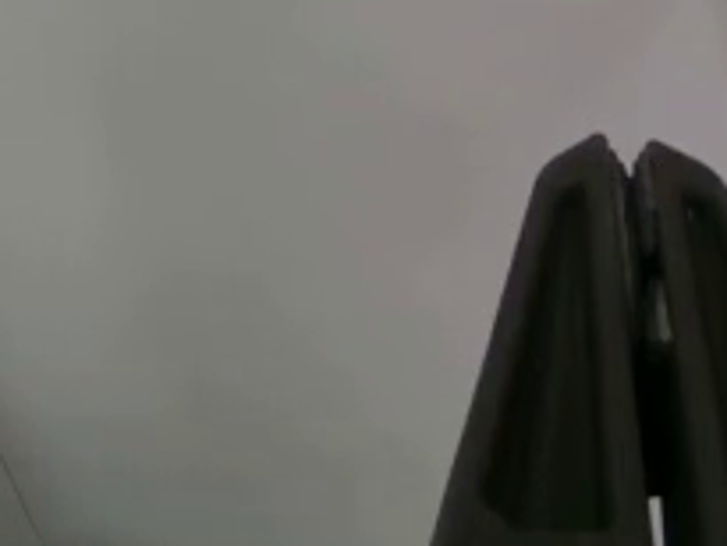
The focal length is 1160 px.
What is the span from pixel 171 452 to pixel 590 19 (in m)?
0.336

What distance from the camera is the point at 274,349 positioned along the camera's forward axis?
51.9 cm

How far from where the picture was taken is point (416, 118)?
0.409m

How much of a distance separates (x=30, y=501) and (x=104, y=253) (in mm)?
228

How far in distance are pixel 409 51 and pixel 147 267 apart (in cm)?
17.6

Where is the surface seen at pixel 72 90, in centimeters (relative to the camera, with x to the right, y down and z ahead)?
(-10.8, -7.0, 45.7)

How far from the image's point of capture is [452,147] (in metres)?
0.411

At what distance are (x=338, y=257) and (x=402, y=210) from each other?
0.040m

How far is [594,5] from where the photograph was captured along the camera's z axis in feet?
1.165

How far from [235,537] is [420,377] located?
18.6 cm

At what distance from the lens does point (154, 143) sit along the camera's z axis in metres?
0.462

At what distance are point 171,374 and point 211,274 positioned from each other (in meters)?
0.075

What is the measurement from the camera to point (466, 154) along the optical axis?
0.411 meters

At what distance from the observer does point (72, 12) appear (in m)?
0.432

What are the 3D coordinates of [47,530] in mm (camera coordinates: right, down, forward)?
(-174, 144, 697)

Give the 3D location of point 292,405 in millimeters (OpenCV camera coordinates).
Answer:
(-30, 60, 541)

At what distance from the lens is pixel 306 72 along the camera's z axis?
41.2 cm

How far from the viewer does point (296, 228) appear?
0.465 meters
